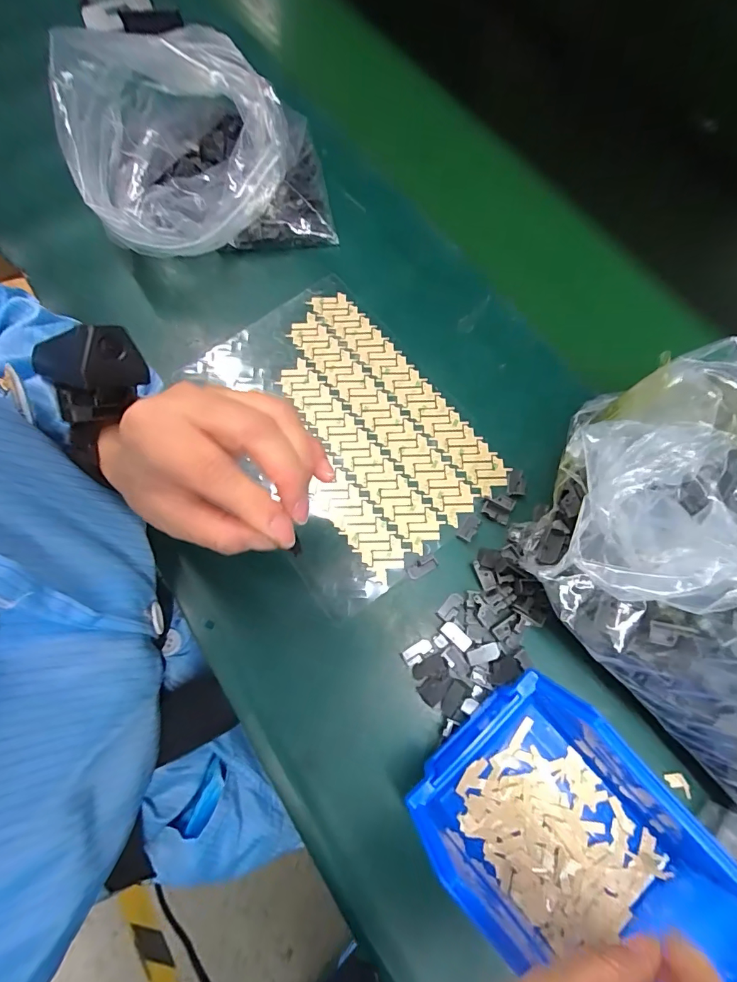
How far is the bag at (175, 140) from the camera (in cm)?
36.9
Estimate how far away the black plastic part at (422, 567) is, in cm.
30.8
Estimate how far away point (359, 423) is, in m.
0.343
